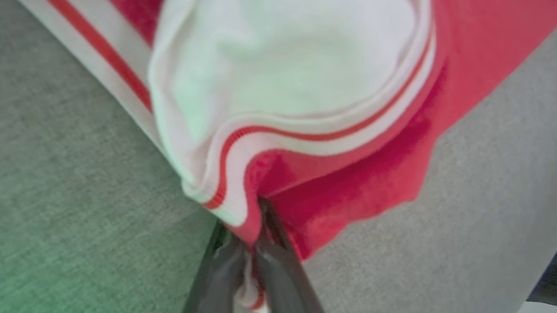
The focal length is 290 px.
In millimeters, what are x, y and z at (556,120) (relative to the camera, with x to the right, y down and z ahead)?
(170, -22, 187)

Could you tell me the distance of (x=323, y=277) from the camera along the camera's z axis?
11.4 centimetres

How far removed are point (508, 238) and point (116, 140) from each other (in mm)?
206

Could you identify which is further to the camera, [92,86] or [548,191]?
[548,191]

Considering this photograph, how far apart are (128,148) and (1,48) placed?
4.4cm

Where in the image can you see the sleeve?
[287,37]

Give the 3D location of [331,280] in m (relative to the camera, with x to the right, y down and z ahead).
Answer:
(0.021, 0.049, 0.116)

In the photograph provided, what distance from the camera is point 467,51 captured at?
0.484 feet

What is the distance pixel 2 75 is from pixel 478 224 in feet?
0.681

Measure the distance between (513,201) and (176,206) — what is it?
0.183 m

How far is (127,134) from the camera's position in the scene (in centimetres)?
8.5

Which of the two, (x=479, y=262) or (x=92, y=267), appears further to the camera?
(x=479, y=262)

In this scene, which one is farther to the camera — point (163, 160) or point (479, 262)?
point (479, 262)

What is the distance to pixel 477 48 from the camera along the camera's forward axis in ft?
0.495

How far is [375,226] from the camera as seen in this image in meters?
0.125

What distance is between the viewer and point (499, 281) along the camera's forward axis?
0.577 feet

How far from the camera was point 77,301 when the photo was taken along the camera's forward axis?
80mm

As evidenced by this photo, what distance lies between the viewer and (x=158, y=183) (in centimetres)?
8.9
